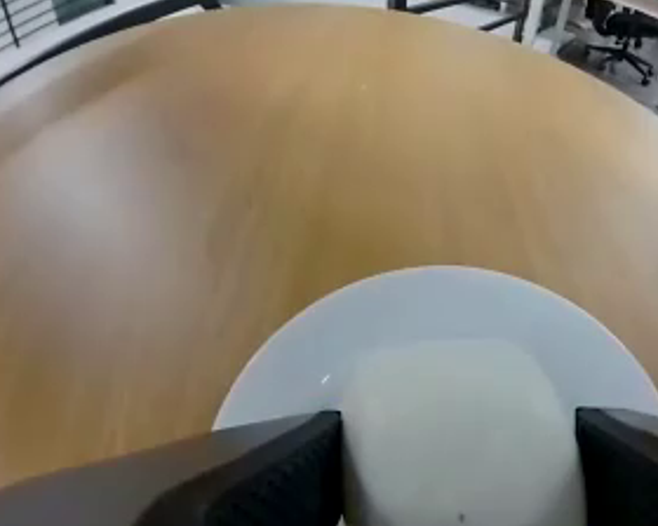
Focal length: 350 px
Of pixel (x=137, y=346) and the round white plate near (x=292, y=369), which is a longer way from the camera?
Pixel (x=137, y=346)
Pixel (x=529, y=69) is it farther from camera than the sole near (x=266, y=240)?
I can't find the sole in this picture.
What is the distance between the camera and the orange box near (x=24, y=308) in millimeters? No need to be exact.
I can't find the orange box in this picture.
